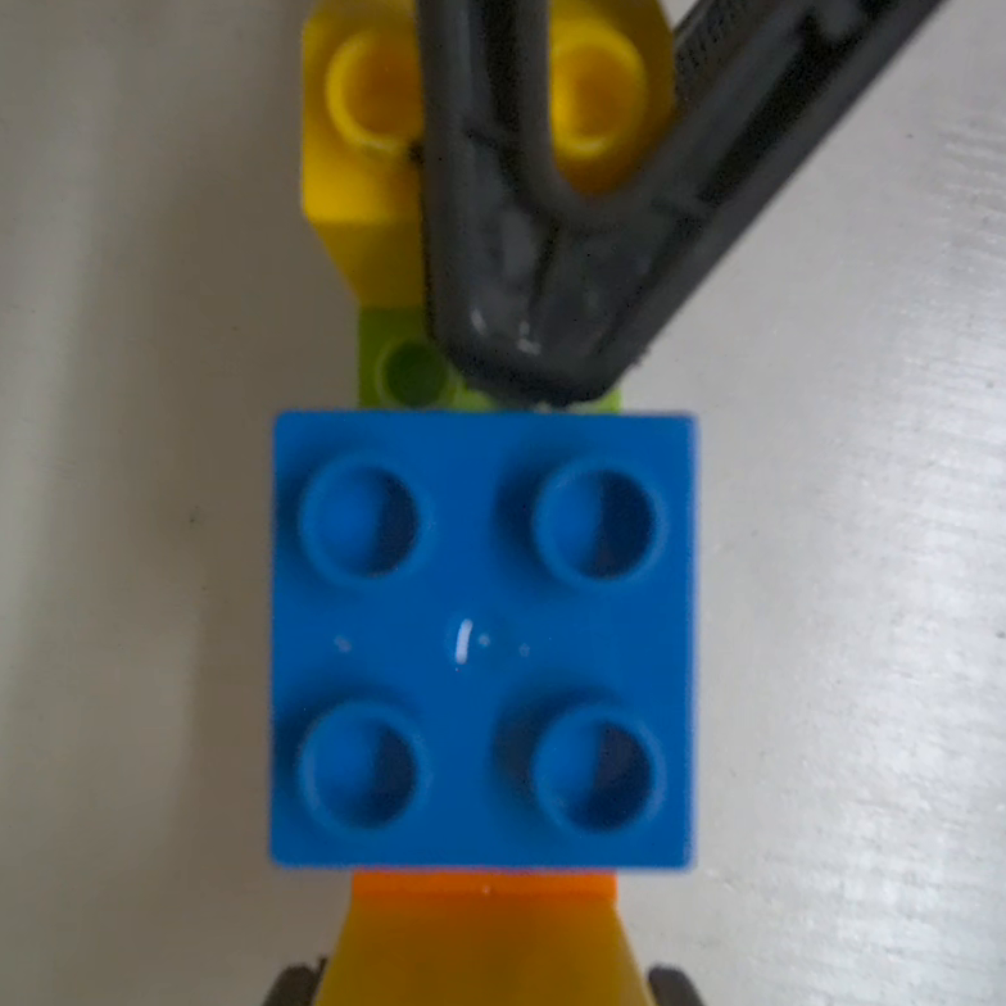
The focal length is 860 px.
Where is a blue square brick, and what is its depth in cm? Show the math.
Position in the image: (483, 544)
Endpoints: (272, 639), (692, 641)
Size in pixels = √((692 - 272)² + (641 - 639)²) = 420 px
Physical size ≈ 3.6 cm
Depth = focal length · physical size / size in pixels = 860 · 3.6 / 420 = 7.4 cm
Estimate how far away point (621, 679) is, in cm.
7.3
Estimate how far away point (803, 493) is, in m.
0.158
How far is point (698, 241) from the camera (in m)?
0.067
